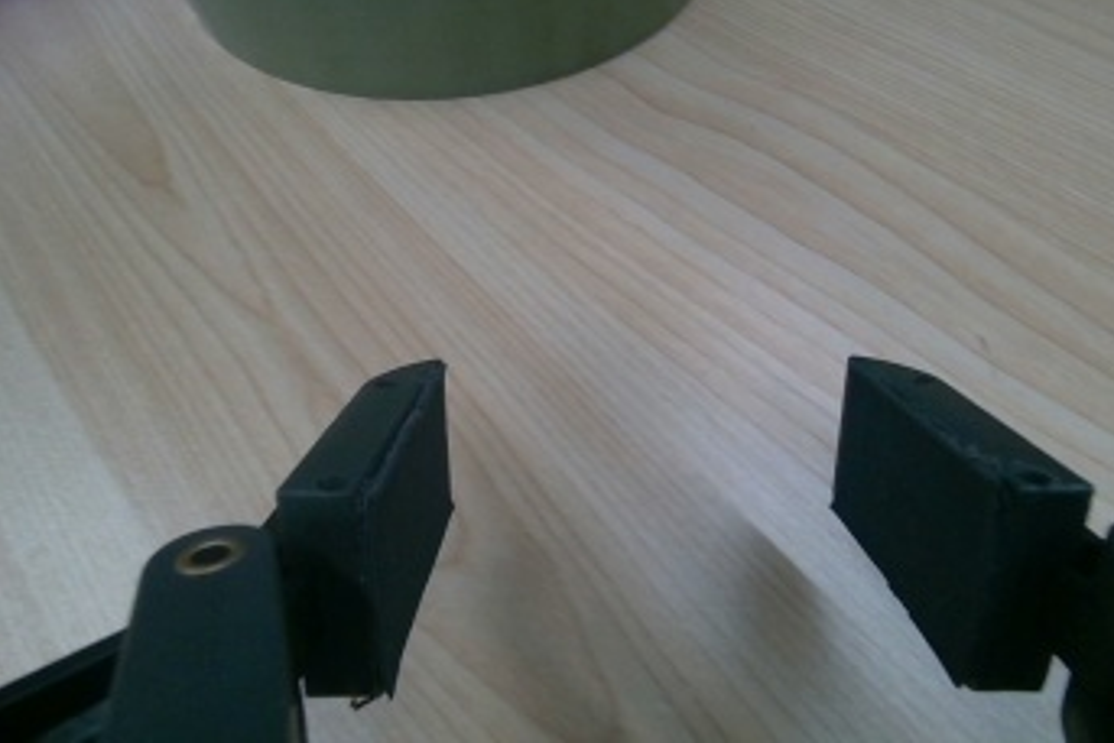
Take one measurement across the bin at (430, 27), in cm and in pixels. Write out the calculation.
Actual size ≈ 12.3 cm
Edges: (209, 32), (657, 32)
Apparent size = 657 − 209 = 448 px
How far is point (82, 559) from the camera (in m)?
0.117
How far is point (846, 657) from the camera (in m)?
0.109
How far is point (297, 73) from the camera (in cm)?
18.3
